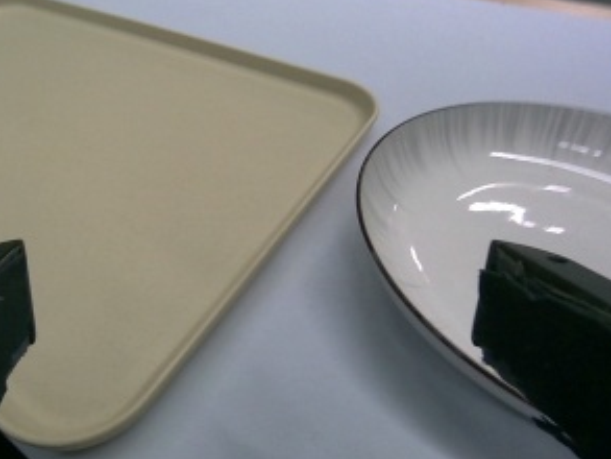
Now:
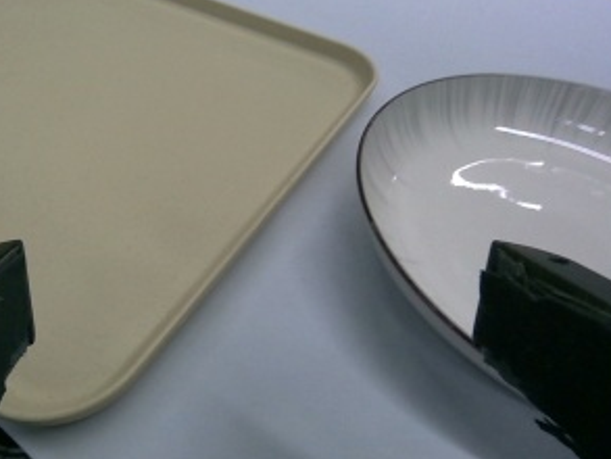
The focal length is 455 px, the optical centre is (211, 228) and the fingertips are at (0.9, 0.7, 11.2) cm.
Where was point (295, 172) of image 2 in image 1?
[299, 203]
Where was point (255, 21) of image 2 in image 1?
[260, 62]
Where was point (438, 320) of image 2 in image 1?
[440, 343]
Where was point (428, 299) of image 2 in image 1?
[429, 323]
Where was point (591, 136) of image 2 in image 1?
[590, 158]
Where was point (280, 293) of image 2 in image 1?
[287, 320]
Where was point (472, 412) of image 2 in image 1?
[477, 432]
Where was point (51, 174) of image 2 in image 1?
[70, 211]
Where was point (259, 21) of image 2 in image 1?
[264, 62]
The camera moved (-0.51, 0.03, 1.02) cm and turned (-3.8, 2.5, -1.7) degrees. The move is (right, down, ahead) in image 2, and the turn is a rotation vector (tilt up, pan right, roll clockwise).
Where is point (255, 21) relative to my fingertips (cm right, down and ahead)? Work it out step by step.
Same point in image 1: (260, 62)
Lens distortion: small
With the camera's turn undone = (260, 62) rotated by (3.8, -2.5, 1.7) degrees = (247, 29)
Parallax in x = 247 − 255 = -8 px, too small to triangulate
Estimated depth ≈ 30.4 cm
Right of the camera = (x − centre x) × depth ÷ focal length = (255 − 211) × 30.4 ÷ 455 = 2.9 cm
Down from the camera = (y − centre y) × depth ÷ focal length = (21 − 228) × 30.4 ÷ 455 = -13.8 cm
Offset = (right, down, depth) − fingertips = (2.9, -13.8, 30.4) − (0.9, 0.7, 11.2) = (2.0, -14.5, 19.2) cm
Is that point where the fingertips would close? no
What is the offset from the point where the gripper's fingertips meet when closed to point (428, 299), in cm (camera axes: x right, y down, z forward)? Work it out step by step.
Same point in image 1: (429, 323)
Lens distortion: small
With the camera's turn undone = (429, 323) rotated by (3.8, -2.5, 1.7) degrees = (400, 296)
Parallax in x = 400 − 428 = -28 px
Pixels from centre = 400 − 211 = 189 px
Depth = (focal length × move right − pixels from centre × move ahead) ÷ parallax = (455 × (-0.51) − 189 × 1.02) ÷ (-28) = (-232.05 − 192.78) ÷ (-28) = -424.83 ÷ (-28) = 15.2 cm
Right of the camera = (x − centre x) × depth ÷ focal length = (428 − 211) × 15.2 ÷ 455 = 7.2 cm
Down from the camera = (y − centre y) × depth ÷ focal length = (299 − 228) × 15.2 ÷ 455 = 2.4 cm
Offset = (right, down, depth) − fingertips = (7.2, 2.4, 15.2) − (0.9, 0.7, 11.2) = (6.3, 1.7, 4.0) cm
Is that point where the fingertips would close? no
